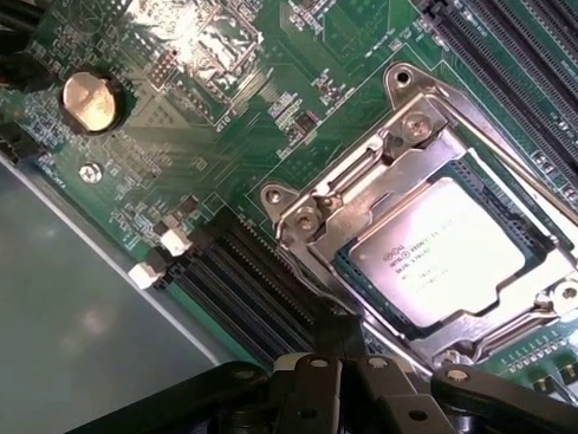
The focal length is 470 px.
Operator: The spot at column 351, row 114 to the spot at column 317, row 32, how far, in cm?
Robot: 2.6 cm
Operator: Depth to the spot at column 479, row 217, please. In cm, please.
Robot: 13.5 cm
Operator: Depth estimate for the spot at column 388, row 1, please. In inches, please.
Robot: 4.9 in
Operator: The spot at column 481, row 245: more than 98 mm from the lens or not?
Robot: yes
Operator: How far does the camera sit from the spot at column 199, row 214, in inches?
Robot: 6.6 in
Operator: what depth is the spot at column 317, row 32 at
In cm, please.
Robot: 13.3 cm
